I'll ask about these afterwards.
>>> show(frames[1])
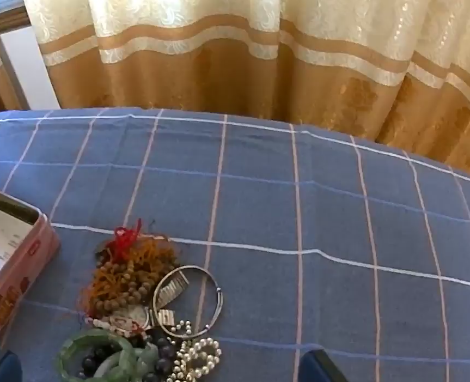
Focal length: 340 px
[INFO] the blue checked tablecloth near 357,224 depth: 352 mm
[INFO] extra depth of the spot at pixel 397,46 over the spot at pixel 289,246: 272 mm
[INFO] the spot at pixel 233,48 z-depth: 755 mm
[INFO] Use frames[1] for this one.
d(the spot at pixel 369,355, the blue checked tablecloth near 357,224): 142 mm
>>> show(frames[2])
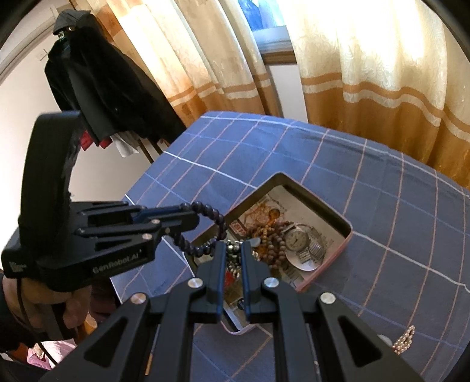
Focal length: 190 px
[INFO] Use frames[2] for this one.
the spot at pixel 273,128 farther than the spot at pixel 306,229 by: 161 mm
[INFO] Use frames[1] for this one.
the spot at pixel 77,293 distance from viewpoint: 272 mm
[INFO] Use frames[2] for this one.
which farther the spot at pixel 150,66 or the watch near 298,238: The spot at pixel 150,66
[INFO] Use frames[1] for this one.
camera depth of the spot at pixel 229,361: 246 mm
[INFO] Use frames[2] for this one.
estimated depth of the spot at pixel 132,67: 721 mm
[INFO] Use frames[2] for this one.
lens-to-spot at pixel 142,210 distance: 158 mm
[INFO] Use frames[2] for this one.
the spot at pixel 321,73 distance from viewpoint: 511 mm
